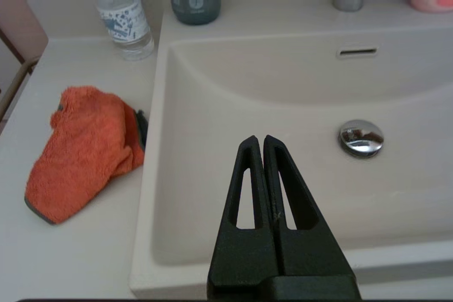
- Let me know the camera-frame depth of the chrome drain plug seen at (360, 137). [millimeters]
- about 439 millimeters
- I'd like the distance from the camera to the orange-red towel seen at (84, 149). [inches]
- about 12.2 inches
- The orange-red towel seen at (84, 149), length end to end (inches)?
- about 6.3 inches
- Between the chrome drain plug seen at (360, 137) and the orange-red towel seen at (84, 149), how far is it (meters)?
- about 0.388 meters
